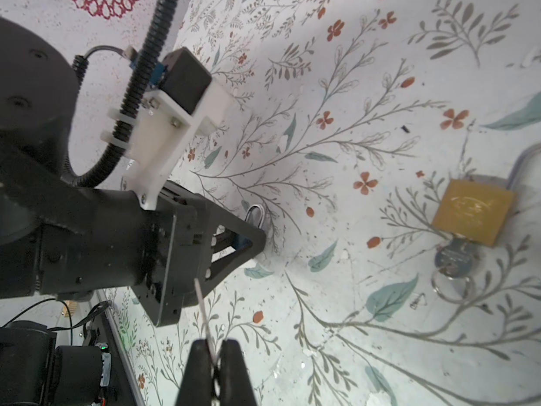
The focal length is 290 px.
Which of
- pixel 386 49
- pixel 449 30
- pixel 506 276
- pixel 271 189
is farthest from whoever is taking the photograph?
pixel 271 189

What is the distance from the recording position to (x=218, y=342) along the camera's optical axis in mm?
248

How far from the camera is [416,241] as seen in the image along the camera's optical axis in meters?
0.174

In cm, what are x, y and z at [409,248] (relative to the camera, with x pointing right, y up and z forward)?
(7.2, -2.3, 17.6)

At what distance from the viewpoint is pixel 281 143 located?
0.263 meters

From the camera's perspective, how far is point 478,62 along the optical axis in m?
0.179

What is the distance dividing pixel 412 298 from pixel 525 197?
6.4cm

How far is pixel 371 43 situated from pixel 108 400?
0.437 m

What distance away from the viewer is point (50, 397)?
283 millimetres

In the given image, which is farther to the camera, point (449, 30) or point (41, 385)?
point (41, 385)

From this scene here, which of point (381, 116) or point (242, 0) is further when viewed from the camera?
point (242, 0)

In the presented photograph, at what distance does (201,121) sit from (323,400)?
16.9 cm

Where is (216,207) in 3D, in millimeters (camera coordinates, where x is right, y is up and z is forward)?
(-34, -2, 176)

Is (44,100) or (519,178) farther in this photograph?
(519,178)

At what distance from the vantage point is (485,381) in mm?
144

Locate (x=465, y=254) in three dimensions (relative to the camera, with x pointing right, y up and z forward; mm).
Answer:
(87, -22, 155)

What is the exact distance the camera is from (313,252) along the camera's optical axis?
0.213 metres

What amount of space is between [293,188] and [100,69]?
1.681ft

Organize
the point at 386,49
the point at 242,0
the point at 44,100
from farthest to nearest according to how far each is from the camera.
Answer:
the point at 242,0, the point at 386,49, the point at 44,100

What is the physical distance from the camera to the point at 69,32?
0.473 metres

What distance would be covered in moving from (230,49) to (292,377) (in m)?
0.349

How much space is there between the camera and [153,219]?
163 millimetres

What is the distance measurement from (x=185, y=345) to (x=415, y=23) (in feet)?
0.997
